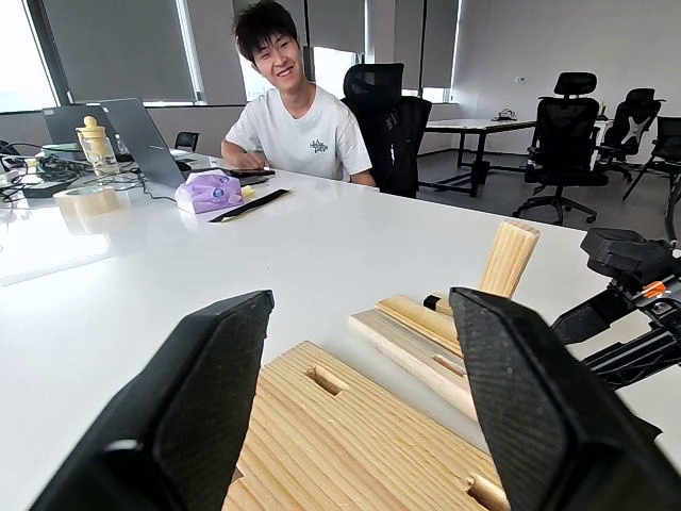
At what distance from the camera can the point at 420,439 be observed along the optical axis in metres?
0.205

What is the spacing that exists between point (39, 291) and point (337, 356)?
0.417m

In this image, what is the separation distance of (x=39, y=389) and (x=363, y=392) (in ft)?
0.918

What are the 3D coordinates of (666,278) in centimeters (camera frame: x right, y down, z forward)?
(20.2, 0.1, 20.5)

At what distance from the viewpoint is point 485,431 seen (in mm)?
78

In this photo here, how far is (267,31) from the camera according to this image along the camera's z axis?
0.898 m

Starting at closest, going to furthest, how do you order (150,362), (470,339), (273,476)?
(150,362) → (470,339) → (273,476)

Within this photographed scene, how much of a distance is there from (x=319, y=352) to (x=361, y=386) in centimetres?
5.2

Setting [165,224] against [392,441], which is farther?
[165,224]

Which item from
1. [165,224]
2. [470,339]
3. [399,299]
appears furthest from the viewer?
[165,224]

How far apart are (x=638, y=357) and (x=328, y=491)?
21.1cm

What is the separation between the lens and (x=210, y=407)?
63mm

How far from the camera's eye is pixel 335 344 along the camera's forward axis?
323 millimetres

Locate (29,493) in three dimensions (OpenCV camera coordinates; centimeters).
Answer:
(-20.3, 13.7, 19.7)

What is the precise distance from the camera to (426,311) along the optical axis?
33.7cm

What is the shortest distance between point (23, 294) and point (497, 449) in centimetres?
57.1

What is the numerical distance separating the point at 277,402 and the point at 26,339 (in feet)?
1.009

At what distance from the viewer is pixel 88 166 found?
1.096 meters

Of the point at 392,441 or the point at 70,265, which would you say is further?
the point at 70,265

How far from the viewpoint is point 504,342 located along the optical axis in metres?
0.067

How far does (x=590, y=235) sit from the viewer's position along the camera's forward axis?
0.752 feet

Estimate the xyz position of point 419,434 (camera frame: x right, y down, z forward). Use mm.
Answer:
(44, 102, 207)

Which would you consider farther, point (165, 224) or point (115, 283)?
point (165, 224)
